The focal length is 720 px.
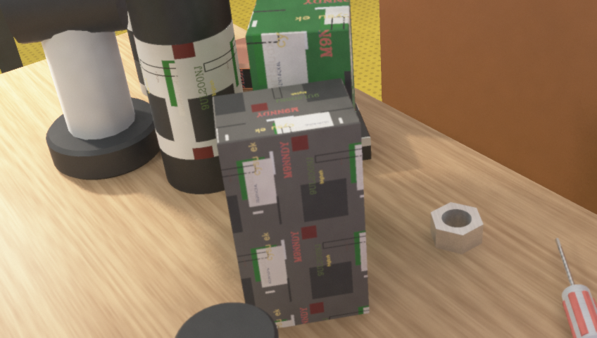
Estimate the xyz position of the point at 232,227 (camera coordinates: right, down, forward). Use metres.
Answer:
(-0.044, 0.039, 0.478)

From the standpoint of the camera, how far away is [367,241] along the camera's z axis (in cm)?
61.1

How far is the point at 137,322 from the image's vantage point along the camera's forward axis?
555 mm

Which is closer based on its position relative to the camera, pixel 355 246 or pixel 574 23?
pixel 355 246

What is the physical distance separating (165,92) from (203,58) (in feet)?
0.16

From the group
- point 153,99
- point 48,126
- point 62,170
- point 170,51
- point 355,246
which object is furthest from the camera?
point 48,126

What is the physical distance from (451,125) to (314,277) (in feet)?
2.74

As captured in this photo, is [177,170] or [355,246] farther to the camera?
[177,170]

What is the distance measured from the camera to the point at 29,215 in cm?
68.6

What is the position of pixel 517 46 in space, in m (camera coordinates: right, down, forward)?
(0.331, -0.186, 1.091)

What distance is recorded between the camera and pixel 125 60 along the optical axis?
37.81 inches

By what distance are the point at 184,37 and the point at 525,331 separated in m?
0.35

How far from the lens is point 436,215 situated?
1.965 ft

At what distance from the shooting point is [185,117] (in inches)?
25.24

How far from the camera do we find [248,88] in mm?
852

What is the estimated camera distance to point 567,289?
520 mm

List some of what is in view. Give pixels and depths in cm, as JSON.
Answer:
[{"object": "box", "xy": [296, 199], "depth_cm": 47.3}, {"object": "nut", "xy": [456, 236], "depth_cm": 57.9}]

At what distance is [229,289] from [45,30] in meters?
0.29
